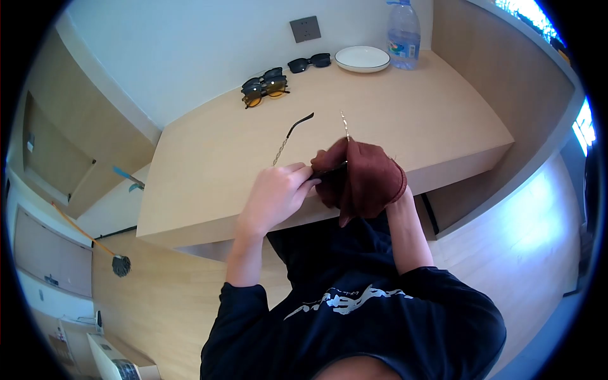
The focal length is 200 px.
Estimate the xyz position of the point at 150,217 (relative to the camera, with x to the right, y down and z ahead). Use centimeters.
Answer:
(-43.3, 8.0, 42.4)

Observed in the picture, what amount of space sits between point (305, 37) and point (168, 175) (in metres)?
0.589

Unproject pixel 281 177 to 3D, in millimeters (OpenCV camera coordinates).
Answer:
(-30, -16, 265)

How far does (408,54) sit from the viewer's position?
0.397 m

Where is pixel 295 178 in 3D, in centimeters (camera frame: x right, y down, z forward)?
(-1.0, -1.5, 26.9)

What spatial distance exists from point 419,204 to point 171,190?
1.224 m

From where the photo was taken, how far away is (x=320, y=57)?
527 mm

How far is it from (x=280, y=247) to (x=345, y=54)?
0.650m

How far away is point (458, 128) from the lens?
0.340 meters

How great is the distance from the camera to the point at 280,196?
0.865 ft

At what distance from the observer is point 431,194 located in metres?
0.880

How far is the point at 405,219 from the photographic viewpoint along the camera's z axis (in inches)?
11.55

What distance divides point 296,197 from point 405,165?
0.233 m

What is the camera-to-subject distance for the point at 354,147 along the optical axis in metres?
0.254

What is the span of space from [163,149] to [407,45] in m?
0.850

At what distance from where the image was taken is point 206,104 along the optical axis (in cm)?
59.0

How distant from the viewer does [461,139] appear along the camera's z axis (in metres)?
0.330
